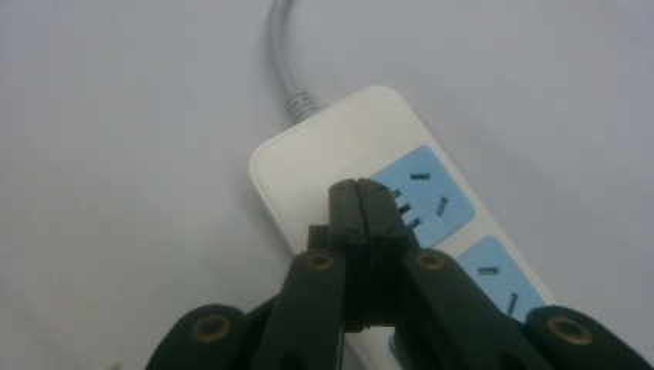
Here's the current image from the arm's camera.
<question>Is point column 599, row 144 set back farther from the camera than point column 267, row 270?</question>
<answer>Yes</answer>
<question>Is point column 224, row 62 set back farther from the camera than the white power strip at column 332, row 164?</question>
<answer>Yes</answer>
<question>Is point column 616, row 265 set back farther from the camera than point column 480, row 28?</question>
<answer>No</answer>
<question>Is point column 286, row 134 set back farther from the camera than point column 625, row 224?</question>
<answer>No</answer>
